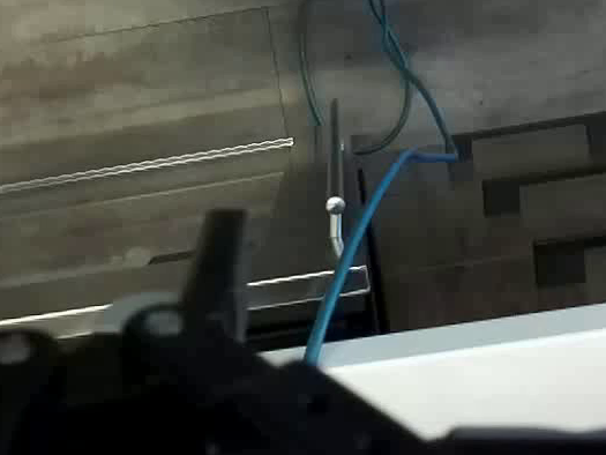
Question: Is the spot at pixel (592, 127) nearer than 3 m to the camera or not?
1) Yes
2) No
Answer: 1)

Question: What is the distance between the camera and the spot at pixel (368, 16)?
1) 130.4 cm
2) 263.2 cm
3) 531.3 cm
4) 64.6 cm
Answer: 1)

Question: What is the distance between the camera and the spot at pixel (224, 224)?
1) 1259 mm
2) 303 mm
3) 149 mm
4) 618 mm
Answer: 3)

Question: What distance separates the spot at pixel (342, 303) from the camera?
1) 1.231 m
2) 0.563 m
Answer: 2)

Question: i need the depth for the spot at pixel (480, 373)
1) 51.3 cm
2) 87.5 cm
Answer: 1)

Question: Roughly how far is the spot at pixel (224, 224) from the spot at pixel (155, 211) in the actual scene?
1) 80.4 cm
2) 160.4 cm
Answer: 1)

